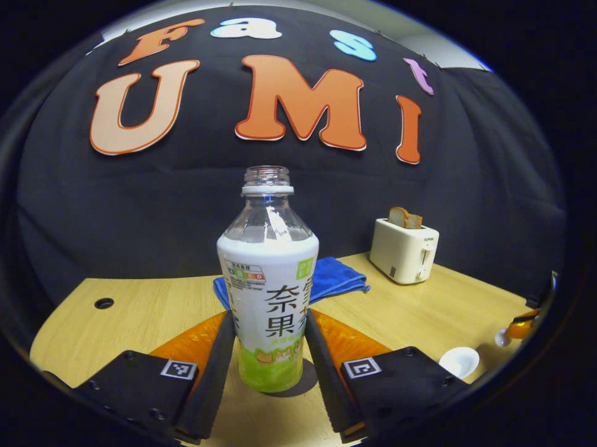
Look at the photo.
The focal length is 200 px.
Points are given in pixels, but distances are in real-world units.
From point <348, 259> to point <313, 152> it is 16.9 inches.
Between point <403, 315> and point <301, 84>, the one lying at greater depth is point <301, 84>.
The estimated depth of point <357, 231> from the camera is 27.4 inches.
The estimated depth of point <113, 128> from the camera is 10.3 inches.
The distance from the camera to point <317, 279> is 19.0 inches.
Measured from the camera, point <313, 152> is 20.5 inches away.
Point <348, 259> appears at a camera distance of 27.3 inches.
